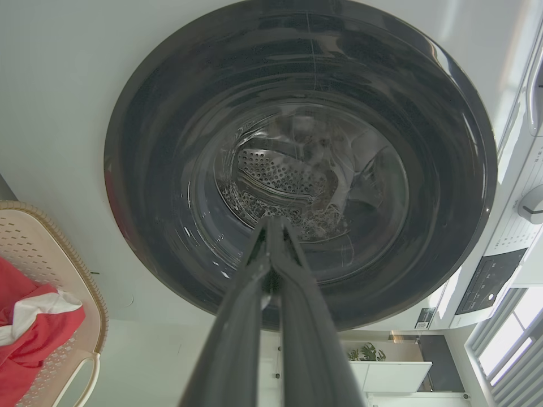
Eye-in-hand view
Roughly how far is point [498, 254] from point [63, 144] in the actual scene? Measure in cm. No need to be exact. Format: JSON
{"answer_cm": 68}
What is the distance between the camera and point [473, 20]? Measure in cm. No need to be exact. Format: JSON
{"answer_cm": 27}
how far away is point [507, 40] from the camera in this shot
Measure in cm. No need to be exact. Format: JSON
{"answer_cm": 27}
